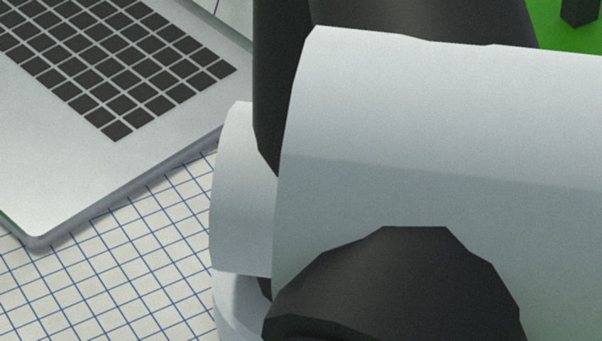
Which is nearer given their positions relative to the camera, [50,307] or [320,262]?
[320,262]

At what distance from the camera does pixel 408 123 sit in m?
0.417

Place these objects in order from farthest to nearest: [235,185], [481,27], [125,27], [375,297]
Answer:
[125,27] → [235,185] → [481,27] → [375,297]

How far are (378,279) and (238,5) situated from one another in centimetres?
65.0

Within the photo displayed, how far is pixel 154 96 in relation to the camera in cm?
100.0

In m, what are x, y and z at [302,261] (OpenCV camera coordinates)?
(0.001, 0.027, 0.423)

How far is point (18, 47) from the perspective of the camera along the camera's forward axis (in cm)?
103.8

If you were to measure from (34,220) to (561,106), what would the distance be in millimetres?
557

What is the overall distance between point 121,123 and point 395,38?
1.805 feet

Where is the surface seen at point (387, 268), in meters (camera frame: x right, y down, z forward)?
(0.025, 0.028, 0.407)

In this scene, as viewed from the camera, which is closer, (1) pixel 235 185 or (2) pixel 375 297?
(2) pixel 375 297

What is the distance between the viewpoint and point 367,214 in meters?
0.414

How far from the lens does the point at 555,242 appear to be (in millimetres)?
407

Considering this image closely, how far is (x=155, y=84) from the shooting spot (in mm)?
1007

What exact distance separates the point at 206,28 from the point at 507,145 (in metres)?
0.663

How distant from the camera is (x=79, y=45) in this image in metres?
1.039

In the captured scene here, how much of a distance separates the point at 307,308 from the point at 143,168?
1.808ft

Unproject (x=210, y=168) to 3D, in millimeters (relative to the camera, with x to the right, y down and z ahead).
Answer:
(-62, -2, 965)

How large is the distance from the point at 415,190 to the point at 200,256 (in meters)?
0.507

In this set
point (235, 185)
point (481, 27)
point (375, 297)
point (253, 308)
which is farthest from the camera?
point (253, 308)

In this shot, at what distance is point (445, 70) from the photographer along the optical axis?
0.429 m

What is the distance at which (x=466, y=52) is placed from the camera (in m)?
0.438

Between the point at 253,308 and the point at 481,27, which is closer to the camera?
the point at 481,27
